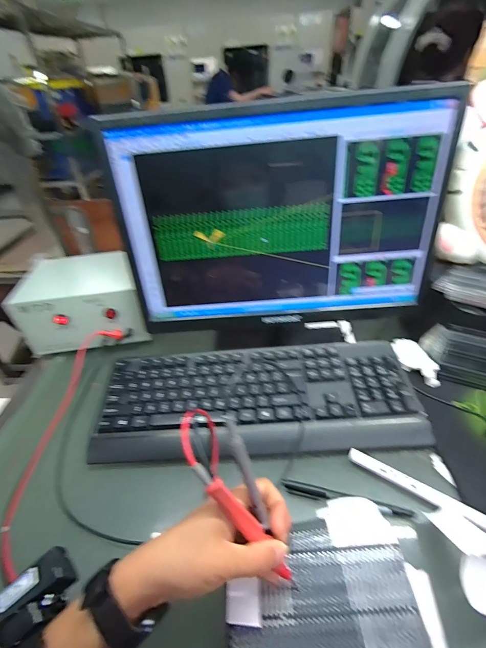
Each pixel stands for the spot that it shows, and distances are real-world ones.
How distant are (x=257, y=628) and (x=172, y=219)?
43.6 cm

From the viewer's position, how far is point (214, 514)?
10.25 inches

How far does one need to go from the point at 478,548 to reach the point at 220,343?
426 mm

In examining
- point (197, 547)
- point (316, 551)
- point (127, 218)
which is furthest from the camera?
point (127, 218)

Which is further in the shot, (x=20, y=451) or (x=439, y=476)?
(x=20, y=451)

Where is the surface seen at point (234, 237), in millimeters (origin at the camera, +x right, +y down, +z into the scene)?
(-12, -121, 437)

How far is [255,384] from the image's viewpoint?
44.4 cm

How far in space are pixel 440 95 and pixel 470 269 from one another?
9.45 inches

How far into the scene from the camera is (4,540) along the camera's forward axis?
33.2 cm

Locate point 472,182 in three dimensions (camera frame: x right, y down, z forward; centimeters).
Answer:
(30.7, -18.8, 41.9)

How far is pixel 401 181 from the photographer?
39.8 centimetres

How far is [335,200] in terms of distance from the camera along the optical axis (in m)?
0.411

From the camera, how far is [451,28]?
1072 millimetres

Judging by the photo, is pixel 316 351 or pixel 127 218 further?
pixel 316 351

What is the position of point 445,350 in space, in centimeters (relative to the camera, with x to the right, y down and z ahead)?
(29.8, 3.9, 46.3)

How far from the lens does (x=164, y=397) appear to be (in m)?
0.440

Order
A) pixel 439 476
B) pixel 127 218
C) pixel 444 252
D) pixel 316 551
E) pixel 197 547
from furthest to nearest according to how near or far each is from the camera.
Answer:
pixel 444 252 → pixel 127 218 → pixel 439 476 → pixel 316 551 → pixel 197 547

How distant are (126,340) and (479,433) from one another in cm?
53.9

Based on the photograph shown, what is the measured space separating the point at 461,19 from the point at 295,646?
1.648m

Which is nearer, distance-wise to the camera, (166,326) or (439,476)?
(439,476)

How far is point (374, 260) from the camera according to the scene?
0.455 meters

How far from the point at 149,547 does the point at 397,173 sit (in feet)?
1.558

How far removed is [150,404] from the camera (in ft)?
1.421
